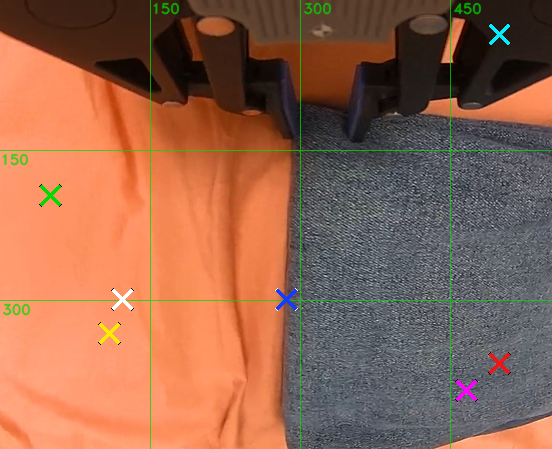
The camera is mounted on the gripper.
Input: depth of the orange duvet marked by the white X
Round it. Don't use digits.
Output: eighteen centimetres
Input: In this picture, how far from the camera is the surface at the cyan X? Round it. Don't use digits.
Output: five centimetres
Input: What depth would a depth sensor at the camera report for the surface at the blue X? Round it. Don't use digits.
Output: seventeen centimetres
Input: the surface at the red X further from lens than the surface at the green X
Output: yes
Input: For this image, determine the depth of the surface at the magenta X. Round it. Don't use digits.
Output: nineteen centimetres
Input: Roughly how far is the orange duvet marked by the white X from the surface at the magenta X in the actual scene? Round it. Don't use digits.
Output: twenty-one centimetres
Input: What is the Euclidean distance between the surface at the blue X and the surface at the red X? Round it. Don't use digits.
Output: fifteen centimetres
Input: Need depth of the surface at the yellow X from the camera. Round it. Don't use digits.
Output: nineteen centimetres
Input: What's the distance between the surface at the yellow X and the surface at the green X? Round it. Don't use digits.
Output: eight centimetres
